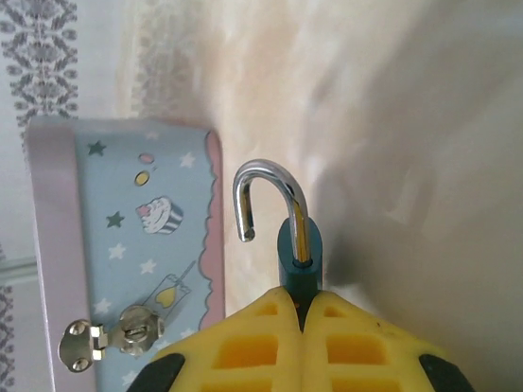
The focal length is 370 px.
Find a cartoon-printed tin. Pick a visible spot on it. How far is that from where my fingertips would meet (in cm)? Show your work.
Where the fingertips would meet: at (304, 313), depth ≈ 9.3 cm
Cartoon-printed tin: at (128, 189), depth ≈ 15.2 cm
Ahead = object depth − fingertip depth = 15.2 − 9.3 = 5.9 cm
Right of the fingertips ≈ -7.2 cm
Down from the fingertips ≈ -2.8 cm
Distance = √(ahead² + right² + down²) = √(5.9² + (-7.2)² + (-2.8)²) = 9.7 cm
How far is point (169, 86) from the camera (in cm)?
23.9
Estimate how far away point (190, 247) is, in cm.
17.2
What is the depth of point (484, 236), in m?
0.07
